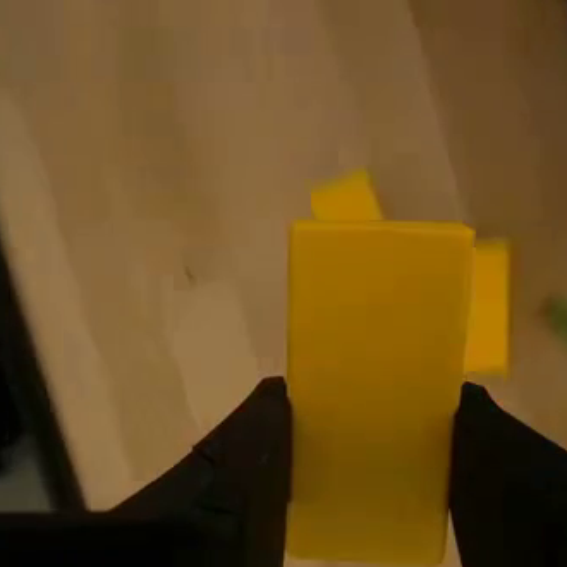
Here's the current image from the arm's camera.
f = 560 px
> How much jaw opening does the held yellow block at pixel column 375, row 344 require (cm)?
2.9
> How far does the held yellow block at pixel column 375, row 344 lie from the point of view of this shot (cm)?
9.2
